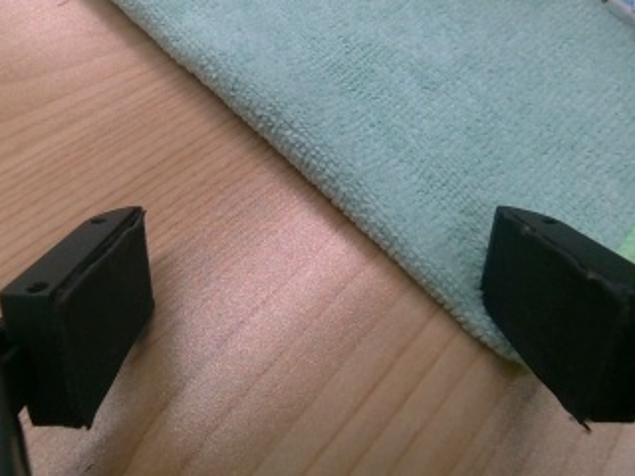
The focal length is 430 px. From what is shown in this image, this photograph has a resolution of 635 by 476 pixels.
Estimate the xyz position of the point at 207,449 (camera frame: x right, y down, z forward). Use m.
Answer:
(-0.023, 0.043, 0.087)

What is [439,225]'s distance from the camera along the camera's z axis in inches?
3.85

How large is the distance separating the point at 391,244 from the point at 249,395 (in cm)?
4.6

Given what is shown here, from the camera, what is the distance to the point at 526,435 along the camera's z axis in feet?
0.31

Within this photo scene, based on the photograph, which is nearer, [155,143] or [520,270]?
[520,270]

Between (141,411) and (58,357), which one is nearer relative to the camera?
(58,357)

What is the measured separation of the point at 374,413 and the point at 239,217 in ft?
0.19

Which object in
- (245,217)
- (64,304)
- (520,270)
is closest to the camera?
(64,304)

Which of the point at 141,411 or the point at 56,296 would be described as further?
the point at 141,411

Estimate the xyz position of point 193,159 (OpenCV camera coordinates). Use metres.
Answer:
(-0.034, -0.022, 0.117)

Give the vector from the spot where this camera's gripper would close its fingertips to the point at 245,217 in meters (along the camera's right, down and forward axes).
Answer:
(-0.017, -0.001, 0.003)

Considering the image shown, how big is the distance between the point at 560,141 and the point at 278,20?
3.26 inches

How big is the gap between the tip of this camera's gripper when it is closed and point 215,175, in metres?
0.03

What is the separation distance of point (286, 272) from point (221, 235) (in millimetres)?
19

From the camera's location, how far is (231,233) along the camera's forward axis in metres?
0.11

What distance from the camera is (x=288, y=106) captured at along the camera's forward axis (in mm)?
106

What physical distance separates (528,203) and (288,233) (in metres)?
0.06

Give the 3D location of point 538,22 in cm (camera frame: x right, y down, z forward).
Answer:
(6.9, -6.7, 13.8)

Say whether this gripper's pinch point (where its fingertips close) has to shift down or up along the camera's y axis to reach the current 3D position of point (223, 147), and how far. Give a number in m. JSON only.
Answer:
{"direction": "up", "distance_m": 0.021}

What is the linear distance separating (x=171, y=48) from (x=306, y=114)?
5.5 centimetres

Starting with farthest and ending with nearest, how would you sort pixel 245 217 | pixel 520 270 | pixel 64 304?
pixel 245 217, pixel 520 270, pixel 64 304

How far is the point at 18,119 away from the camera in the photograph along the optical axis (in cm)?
11.8

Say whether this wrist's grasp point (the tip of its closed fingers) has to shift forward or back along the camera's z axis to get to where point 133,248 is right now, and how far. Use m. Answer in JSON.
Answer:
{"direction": "back", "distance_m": 0.029}

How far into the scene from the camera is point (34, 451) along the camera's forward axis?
3.28 inches

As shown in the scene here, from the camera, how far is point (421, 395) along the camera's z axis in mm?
96

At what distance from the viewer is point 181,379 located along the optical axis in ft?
0.30

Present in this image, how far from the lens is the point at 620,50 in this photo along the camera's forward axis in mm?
136
